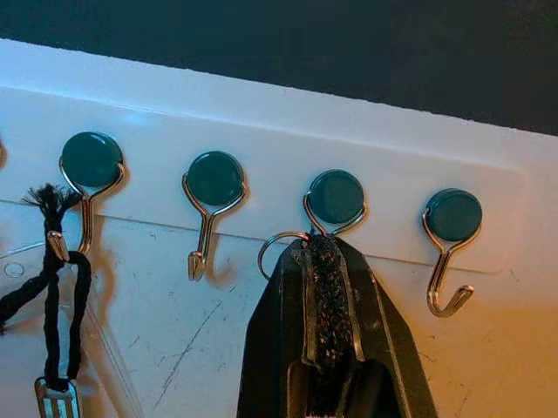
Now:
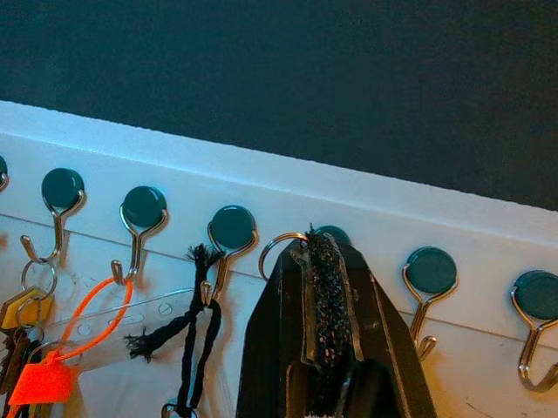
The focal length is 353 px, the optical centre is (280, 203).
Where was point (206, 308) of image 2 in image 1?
[66, 264]
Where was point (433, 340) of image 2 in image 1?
hidden
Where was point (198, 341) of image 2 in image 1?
[65, 304]
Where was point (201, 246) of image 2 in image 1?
[49, 187]
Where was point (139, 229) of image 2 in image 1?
out of view
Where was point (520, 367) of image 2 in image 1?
[430, 293]
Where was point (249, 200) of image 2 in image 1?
[112, 125]
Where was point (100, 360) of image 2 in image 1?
out of view
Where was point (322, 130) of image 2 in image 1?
[199, 25]
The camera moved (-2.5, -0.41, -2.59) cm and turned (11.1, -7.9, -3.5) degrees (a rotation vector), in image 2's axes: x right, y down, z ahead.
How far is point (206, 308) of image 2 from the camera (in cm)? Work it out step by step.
Same point in image 1: (66, 264)
Lens distortion: small
With the camera's turn undone = (66, 264) rotated by (-11.1, 7.9, 3.5) degrees = (114, 319)
Disparity in x = 114 - 206 = -92 px
Pixels from centre = 114 - 280 = -166 px
Depth = (focal length × move right - pixels from centre × move ahead) / disparity = (353 × (-2.5) - (-166) × (-2.59)) / (-92) = (-882.5 - 429.94) / (-92) = -1312.44 / (-92) = 14.3 cm
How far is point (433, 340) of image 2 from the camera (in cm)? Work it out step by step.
Same point in image 1: hidden, so can't triangulate
Depth ≈ 13.4 cm
